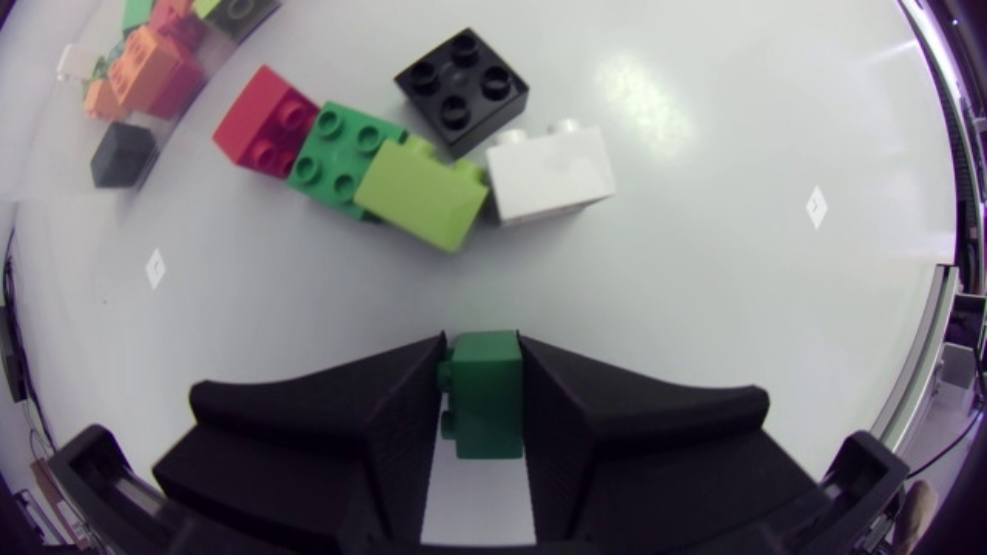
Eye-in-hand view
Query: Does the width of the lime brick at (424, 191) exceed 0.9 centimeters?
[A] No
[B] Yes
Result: B
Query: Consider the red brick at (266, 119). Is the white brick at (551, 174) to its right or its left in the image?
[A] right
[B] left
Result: A
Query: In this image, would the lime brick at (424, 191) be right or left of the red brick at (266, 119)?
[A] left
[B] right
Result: B
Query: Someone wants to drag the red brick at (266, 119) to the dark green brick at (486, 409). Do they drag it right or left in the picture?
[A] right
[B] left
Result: A
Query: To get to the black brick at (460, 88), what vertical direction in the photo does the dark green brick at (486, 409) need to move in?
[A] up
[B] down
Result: A
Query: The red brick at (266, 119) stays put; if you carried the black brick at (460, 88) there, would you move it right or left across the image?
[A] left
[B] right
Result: A
